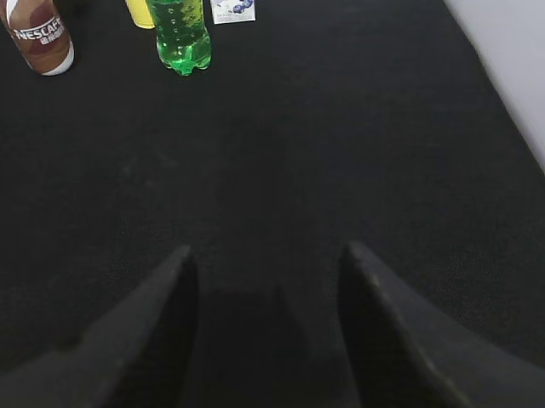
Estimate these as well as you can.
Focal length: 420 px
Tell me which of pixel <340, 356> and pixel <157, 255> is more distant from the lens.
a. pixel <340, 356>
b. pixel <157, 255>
b. pixel <157, 255>
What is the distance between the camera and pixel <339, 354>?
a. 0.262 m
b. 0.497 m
a. 0.262 m
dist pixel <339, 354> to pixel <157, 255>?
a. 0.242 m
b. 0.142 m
b. 0.142 m
